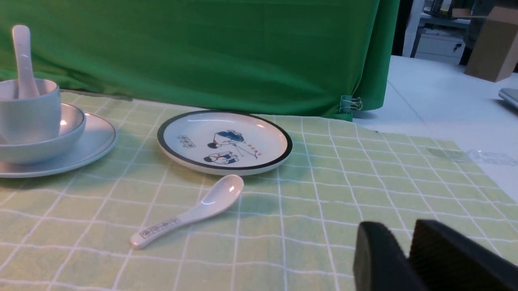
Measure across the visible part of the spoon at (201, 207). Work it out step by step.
Physical size ≈ 13.4 cm
Edge pixels: (137, 249), (243, 181)
Size in pixels = √((243 - 137)² + (249 - 181)²) = 126 px
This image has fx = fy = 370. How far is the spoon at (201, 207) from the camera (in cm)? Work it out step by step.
Depth = focal length × physical size / size in pixels = 370 × 13.4 / 126 = 39.3 cm
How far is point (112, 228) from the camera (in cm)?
36.3
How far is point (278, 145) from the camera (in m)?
0.53
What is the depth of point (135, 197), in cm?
40.7
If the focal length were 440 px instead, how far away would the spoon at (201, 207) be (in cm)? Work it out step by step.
Depth = focal length × physical size / size in pixels = 440 × 13.4 / 126 = 46.8 cm
